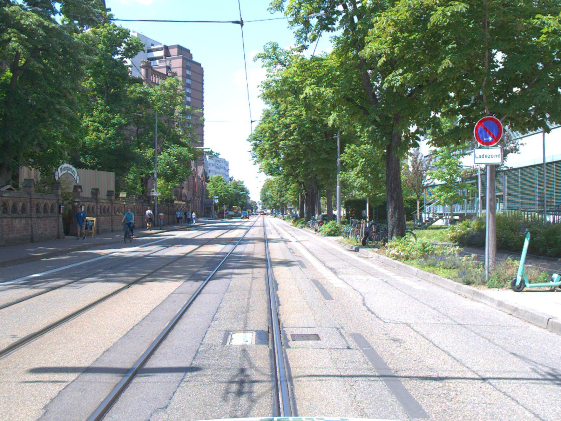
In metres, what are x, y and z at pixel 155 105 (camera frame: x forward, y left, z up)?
(64.62, 14.35, 11.40)

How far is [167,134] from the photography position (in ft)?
210

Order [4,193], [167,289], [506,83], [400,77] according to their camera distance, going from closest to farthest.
[167,289]
[506,83]
[400,77]
[4,193]

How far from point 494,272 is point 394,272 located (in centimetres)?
402

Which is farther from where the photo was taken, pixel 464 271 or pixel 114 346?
pixel 464 271

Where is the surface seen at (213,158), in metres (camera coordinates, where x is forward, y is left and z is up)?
(65.02, 7.70, 5.73)

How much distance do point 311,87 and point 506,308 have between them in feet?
45.5

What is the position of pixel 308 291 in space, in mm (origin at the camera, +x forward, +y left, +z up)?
(11422, -553, -1546)

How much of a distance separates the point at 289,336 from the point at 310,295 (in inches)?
145

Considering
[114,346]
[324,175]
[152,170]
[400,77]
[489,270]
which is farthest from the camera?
[152,170]

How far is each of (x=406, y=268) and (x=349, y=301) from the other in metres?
7.02

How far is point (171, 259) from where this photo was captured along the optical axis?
19.1m

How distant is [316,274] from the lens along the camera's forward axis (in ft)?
47.6

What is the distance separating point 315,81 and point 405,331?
15.7m

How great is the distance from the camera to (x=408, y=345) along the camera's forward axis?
6771mm

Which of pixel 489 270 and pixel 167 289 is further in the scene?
pixel 489 270

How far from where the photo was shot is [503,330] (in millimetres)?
7888

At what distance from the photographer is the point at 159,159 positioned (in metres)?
62.2

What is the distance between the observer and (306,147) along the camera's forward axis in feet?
139

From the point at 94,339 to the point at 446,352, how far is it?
4190mm

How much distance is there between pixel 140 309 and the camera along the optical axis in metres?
8.97

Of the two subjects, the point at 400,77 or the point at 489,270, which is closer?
the point at 489,270

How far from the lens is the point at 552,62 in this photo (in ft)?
41.5
